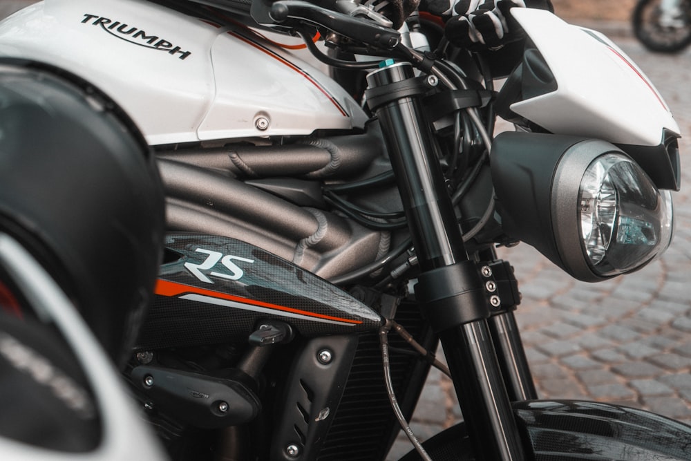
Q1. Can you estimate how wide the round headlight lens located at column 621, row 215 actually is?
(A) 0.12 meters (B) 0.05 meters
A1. A

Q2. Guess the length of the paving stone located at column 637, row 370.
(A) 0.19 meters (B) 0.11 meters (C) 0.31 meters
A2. B

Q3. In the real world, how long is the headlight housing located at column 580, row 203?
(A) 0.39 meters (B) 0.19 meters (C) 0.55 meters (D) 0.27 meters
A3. B

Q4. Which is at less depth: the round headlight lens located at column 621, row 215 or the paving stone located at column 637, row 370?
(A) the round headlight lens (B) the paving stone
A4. A

